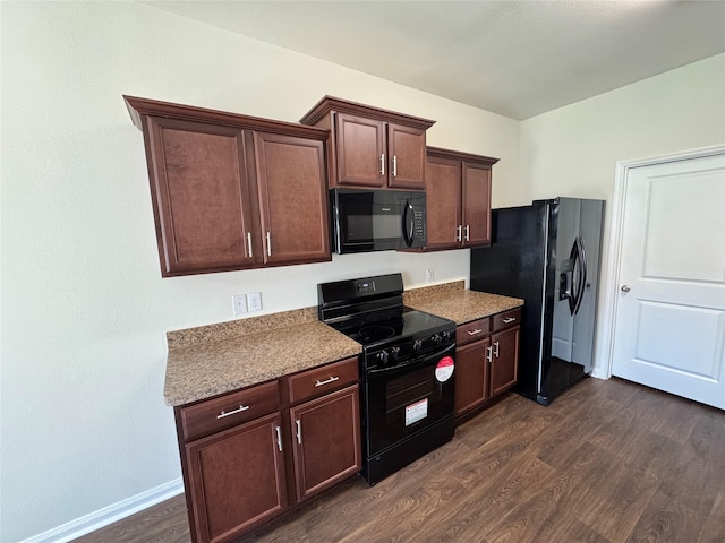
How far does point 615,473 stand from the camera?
1906mm

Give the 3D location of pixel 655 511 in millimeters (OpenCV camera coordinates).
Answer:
(1584, 1302, 1642)

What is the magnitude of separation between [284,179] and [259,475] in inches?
60.7

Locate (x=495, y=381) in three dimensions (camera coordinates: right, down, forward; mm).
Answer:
(1110, 921, 2531)

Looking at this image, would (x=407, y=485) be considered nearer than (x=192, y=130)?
No

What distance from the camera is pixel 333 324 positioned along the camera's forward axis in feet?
7.04

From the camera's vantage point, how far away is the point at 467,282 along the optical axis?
3109mm

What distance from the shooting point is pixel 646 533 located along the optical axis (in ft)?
5.03

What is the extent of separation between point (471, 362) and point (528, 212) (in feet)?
4.32

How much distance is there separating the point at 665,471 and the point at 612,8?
2.79 m

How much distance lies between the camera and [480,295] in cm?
286

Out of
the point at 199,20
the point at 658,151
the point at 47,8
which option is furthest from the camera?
the point at 658,151

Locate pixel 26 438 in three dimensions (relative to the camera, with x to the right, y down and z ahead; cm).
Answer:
(-165, 82, 149)

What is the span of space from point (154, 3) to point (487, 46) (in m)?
1.98

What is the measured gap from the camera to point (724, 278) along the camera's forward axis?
93.4 inches

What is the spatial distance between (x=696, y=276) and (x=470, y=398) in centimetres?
213

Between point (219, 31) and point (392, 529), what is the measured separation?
9.66 ft

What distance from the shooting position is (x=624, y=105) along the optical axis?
8.89 ft

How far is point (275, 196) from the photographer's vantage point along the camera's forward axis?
5.56 ft

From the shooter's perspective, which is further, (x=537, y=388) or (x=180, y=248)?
(x=537, y=388)

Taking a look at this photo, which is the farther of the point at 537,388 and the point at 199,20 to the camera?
the point at 537,388

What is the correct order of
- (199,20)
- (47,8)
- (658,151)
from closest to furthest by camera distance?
(47,8), (199,20), (658,151)

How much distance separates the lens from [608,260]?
292 centimetres
